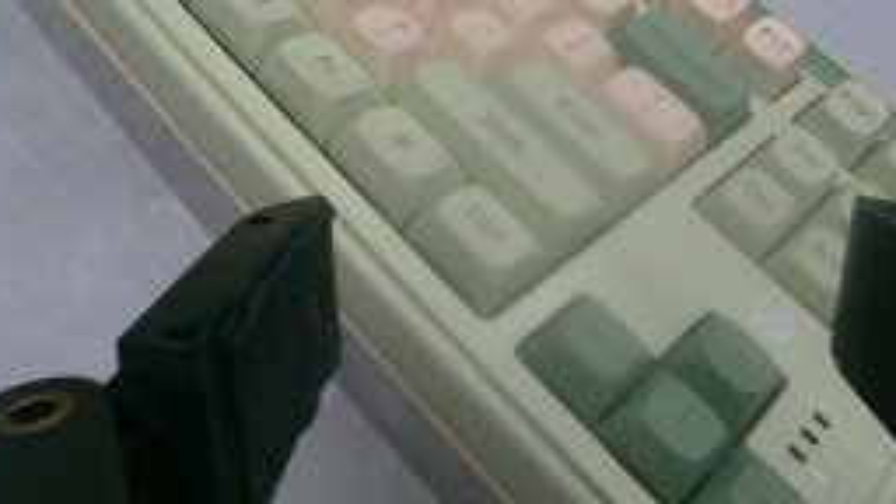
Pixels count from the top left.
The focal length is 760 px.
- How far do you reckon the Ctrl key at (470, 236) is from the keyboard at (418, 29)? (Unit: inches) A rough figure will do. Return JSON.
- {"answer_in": 2}
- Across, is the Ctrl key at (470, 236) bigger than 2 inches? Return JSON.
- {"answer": false}
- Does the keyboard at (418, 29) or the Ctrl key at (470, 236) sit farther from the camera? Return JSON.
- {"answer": "keyboard"}
